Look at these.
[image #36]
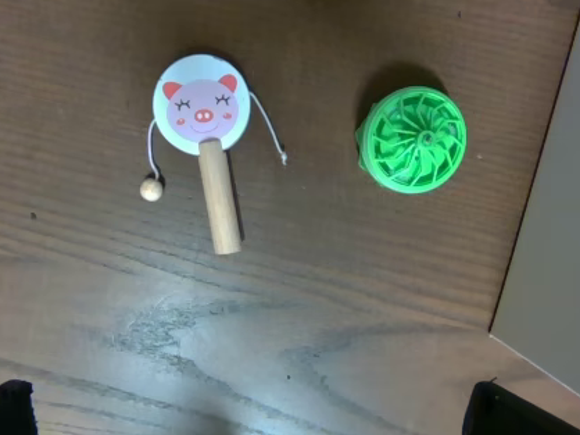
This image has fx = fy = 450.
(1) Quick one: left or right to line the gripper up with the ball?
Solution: left
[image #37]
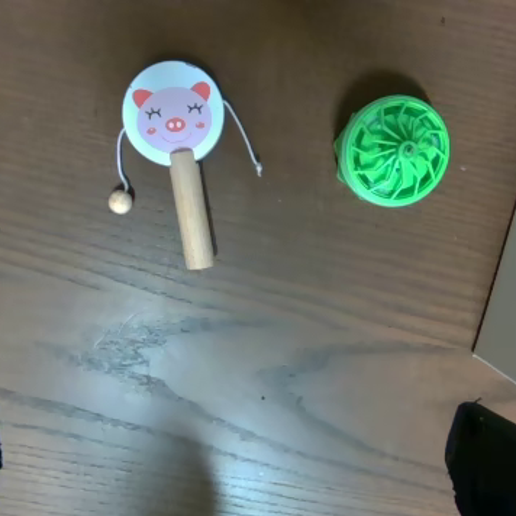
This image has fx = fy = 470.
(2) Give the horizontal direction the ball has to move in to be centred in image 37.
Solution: left
